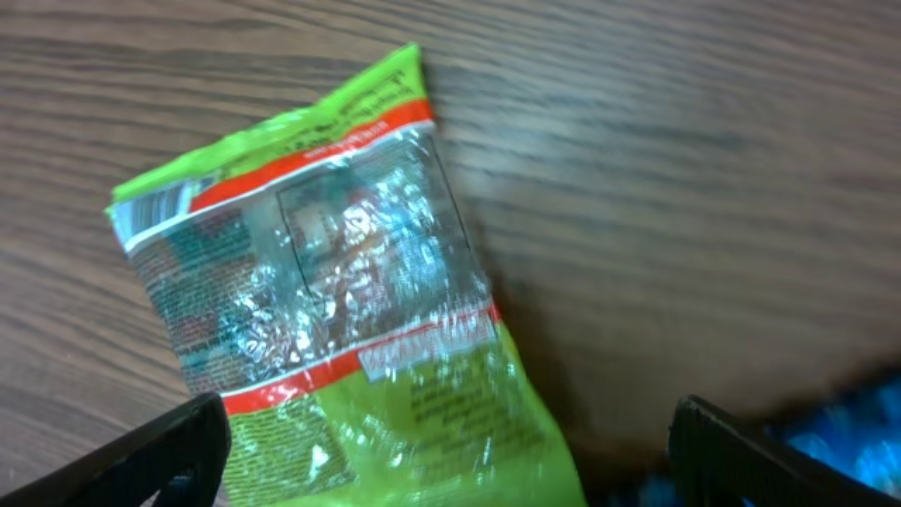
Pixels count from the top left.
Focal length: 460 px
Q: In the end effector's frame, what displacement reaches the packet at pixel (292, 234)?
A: Head 52 mm left, 12 mm up and 70 mm forward.
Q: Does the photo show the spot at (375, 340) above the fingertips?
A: Yes.
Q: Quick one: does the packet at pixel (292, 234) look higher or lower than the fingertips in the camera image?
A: The packet at pixel (292, 234) is higher in the camera image.
